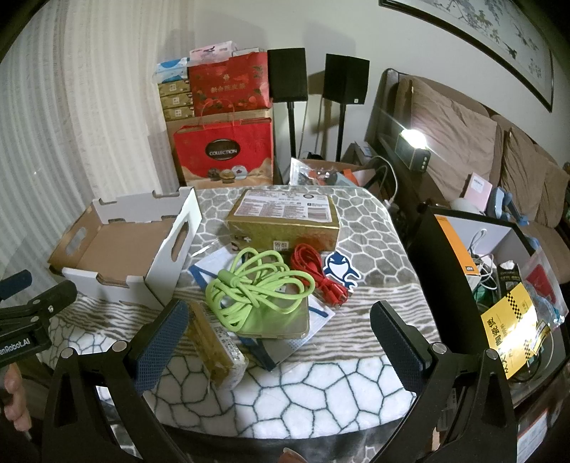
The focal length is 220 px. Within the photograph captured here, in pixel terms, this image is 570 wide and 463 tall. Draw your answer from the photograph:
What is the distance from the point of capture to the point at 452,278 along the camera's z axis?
219 millimetres

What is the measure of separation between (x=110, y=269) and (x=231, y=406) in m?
0.278

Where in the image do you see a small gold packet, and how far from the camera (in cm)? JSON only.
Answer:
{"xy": [217, 342], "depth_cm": 15.1}

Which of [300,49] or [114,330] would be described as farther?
[300,49]

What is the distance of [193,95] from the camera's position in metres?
0.615

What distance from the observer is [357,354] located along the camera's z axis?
0.189m

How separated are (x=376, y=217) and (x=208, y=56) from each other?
0.727 metres

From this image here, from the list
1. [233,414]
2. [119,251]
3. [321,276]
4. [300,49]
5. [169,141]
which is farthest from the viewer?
[169,141]

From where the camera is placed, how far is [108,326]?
20.2 centimetres

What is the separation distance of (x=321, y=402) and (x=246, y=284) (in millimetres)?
135

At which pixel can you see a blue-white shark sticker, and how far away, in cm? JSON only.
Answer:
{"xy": [340, 267], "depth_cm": 27.6}

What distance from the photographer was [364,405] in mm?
147

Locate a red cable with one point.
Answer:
[317, 271]

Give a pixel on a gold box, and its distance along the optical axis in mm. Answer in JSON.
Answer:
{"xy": [285, 228], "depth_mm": 249}

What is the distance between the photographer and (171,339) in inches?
3.21

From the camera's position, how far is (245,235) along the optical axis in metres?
0.260

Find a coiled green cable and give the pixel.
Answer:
[253, 289]

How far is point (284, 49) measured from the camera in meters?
0.553

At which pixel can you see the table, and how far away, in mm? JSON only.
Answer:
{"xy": [321, 385], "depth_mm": 168}

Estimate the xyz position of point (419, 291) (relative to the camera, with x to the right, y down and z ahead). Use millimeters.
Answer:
(183, 72, 239)

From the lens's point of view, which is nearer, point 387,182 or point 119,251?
point 119,251

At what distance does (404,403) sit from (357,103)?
3.274 ft

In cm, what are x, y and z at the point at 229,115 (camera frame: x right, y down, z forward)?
(-17.1, -41.6, 65.7)
